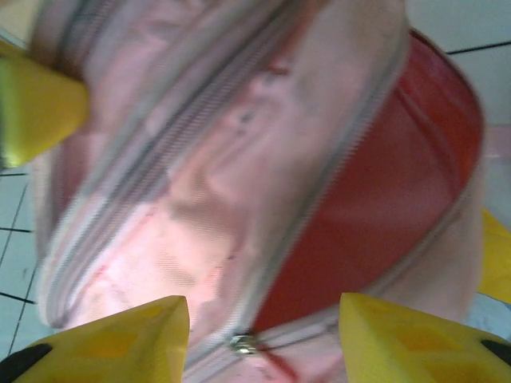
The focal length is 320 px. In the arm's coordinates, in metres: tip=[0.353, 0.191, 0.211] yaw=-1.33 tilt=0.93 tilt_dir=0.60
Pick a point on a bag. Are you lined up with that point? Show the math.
Bag: pixel (274, 159)
Spot straight below the gripper: (366, 316)
Error right in the picture: about 0.007 m (measured in the arm's xy plane; from this camera angle, the point appears left of the landing spot)
Error up in the picture: about 0.048 m
Picture right, in the arm's axes = (cos(yaw), sin(yaw)) = (cos(-1.33), sin(-1.33)) = (0.238, -0.971)
Picture up, in the arm's axes = (-sin(yaw), cos(yaw)) = (0.971, 0.238)
Move = error right * picture right + error up * picture up = 0.007 * (0.238, -0.971) + 0.048 * (0.971, 0.238) = (0.048, 0.005) m
New position = tip + move = (0.353, 0.191) + (0.048, 0.005) = (0.401, 0.196) m
Distance to move = sqrt(0.048^2 + 0.005^2) = 0.048 m
Lined up (within 0.02 m)? 0.048 >= 0.02, so no
